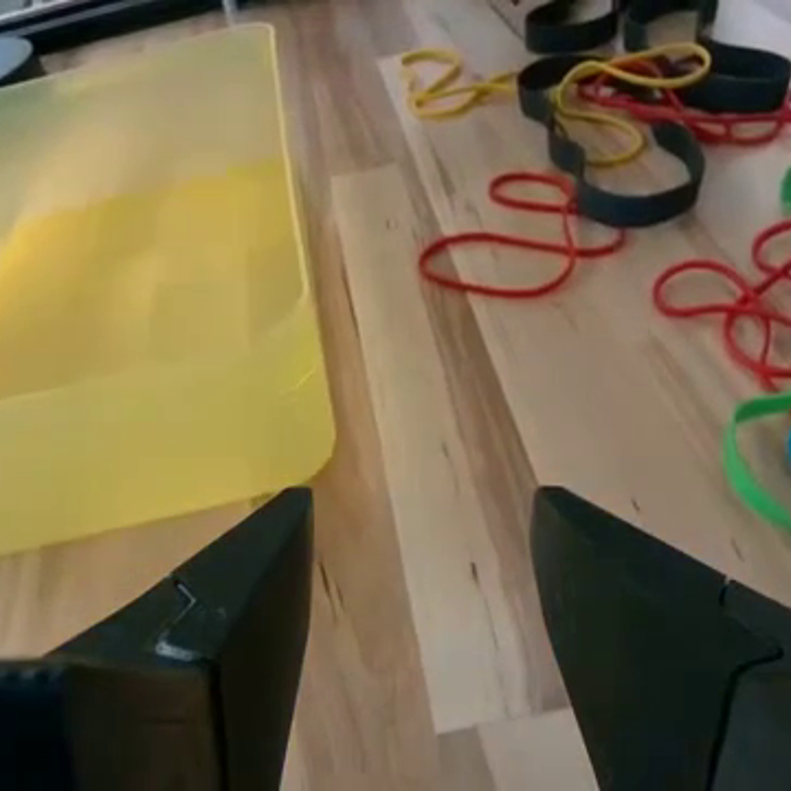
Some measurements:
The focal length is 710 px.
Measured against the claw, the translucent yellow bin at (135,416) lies left.
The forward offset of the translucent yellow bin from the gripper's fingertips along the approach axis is 7.9 centimetres.
